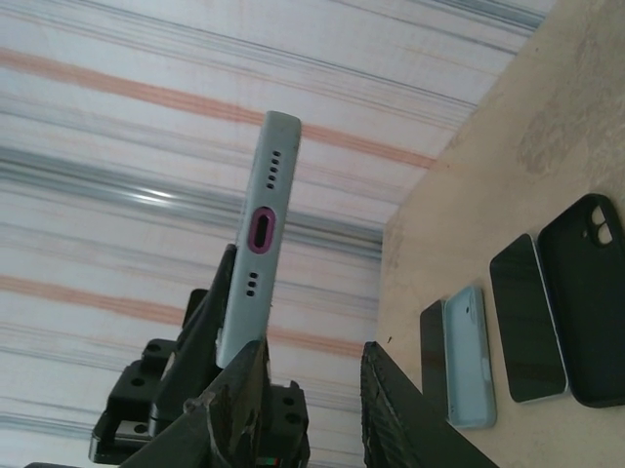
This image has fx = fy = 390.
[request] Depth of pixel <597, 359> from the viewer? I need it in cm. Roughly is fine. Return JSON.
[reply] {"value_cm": 27}
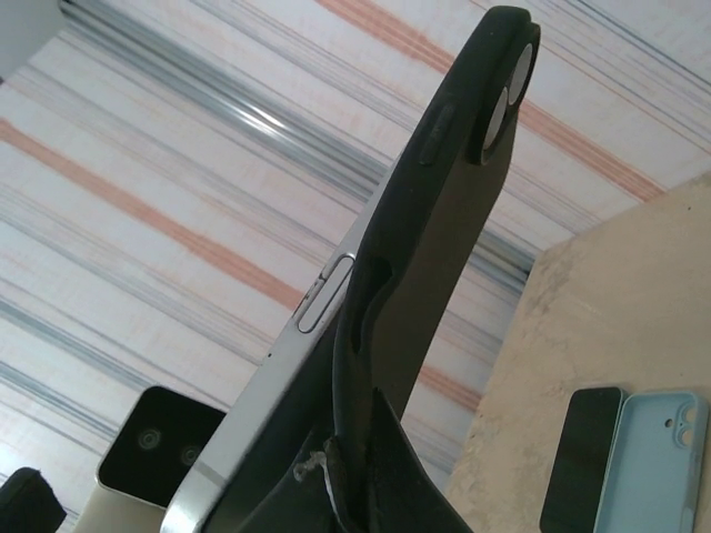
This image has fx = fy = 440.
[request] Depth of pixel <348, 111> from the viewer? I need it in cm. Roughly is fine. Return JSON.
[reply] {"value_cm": 69}
